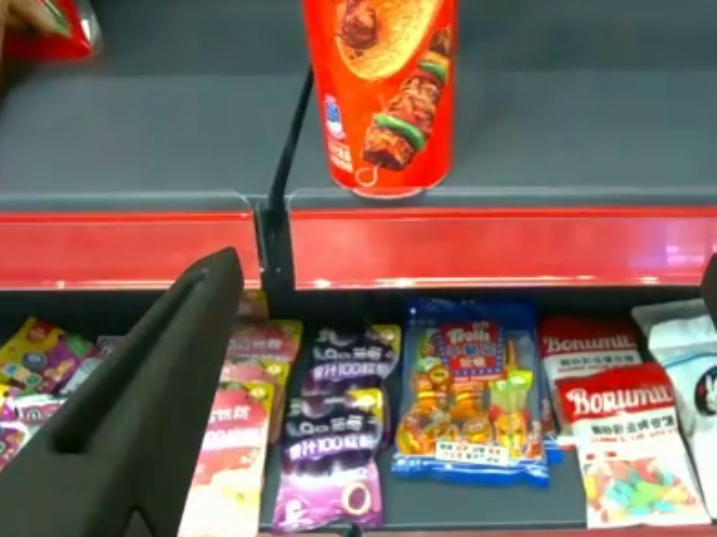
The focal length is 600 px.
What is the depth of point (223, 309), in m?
0.116
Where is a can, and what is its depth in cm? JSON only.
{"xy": [378, 2], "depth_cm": 23.1}
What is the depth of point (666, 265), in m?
0.299
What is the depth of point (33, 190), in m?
0.306
